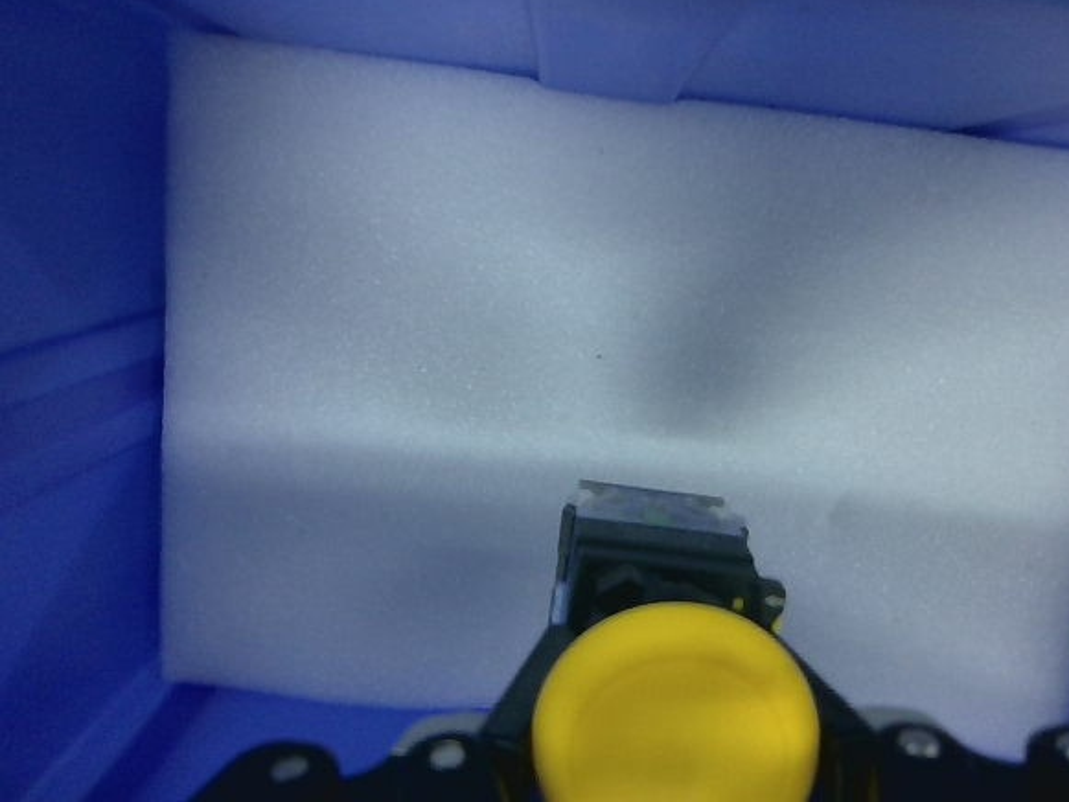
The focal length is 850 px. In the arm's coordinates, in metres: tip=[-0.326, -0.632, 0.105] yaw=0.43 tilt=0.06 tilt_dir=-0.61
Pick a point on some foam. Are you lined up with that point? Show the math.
Foam: at (464, 295)
Spot straight below the gripper: (628, 533)
Offset right in the image ≈ -0.042 m
Offset up in the image ≈ 0.067 m
Image right, in the arm's axes = (cos(yaw), sin(yaw)) = (cos(0.43), sin(0.43)) = (0.909, 0.417)
Image up, in the arm's axes = (-sin(yaw), cos(yaw)) = (-0.417, 0.909)
Move = offset right × image right + offset up × image up = -0.042 × (0.909, 0.417) + 0.067 × (-0.417, 0.909) = (-0.066, 0.043) m
Target = tip + move = (-0.326, -0.632) + (-0.066, 0.043) = (-0.392, -0.589) m
Distance to move = √((-0.066)² + 0.043²) = 0.079 m
Lined up (within 0.02 m)? 0.079 ≥ 0.02, so no
